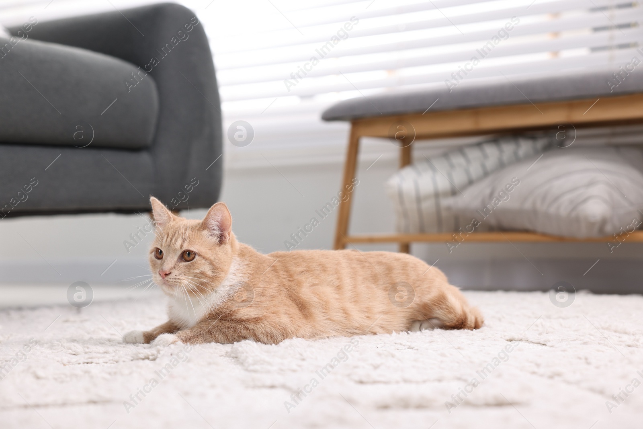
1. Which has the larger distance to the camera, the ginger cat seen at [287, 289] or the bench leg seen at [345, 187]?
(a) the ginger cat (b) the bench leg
b
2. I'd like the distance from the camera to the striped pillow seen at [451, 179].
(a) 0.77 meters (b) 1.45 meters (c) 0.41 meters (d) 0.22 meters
b
